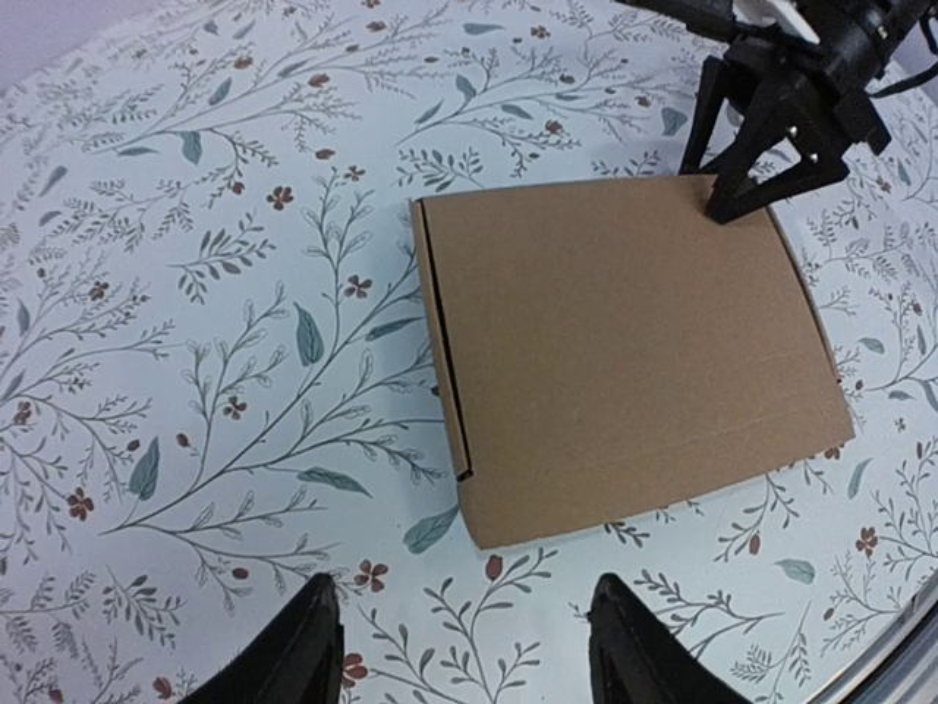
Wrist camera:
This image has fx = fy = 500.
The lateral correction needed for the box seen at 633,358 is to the right.
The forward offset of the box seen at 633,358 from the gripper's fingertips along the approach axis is 12.4 centimeters.
